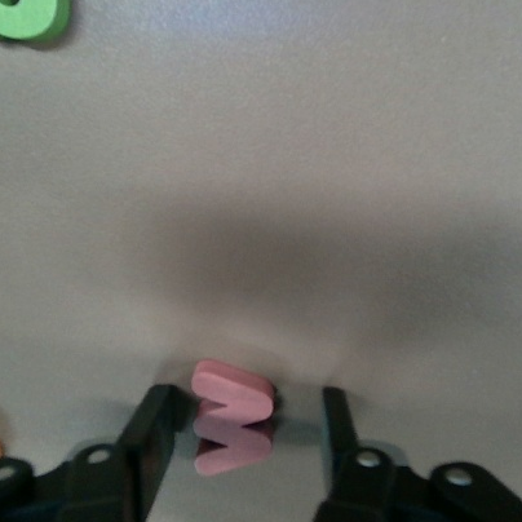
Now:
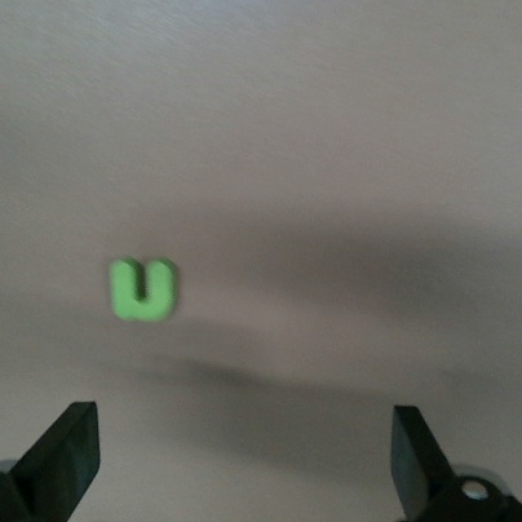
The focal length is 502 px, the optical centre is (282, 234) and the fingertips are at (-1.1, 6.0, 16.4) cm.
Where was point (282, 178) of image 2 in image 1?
out of view
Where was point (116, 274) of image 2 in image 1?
out of view
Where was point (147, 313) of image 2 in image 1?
[20, 22]
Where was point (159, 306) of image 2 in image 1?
[37, 8]
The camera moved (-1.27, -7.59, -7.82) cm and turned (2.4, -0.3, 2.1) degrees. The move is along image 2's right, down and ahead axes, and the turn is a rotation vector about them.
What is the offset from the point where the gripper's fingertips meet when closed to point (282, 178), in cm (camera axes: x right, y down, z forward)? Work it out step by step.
Same point in image 1: out of view, so can't triangulate
Estimated depth ≈ 19.8 cm
Right of the camera = (x − centre x) × depth / focal length = (282 − 282) × 19.8 / 502 = 0.0 cm
Down from the camera = (y − centre y) × depth / focal length = (178 − 234) × 19.8 / 502 = -2.2 cm
Offset = (right, down, depth) − fingertips = (0.0, -2.2, 19.8) − (-1.1, 6.0, 16.4) = (1.1, -8.2, 3.4) cm
Between the fingers? no
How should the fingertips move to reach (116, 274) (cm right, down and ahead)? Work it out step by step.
Same point in image 1: out of view, so can't triangulate
Estimated depth ≈ 19.9 cm
Right of the camera = (x − centre x) × depth / focal length = (116 − 282) × 19.9 / 502 = -6.6 cm
Down from the camera = (y − centre y) × depth / focal length = (274 − 234) × 19.9 / 502 = 1.6 cm
Offset = (right, down, depth) − fingertips = (-6.6, 1.6, 19.9) − (-1.1, 6.0, 16.4) = (-5.5, -4.4, 3.5) cm
Between the fingers? no
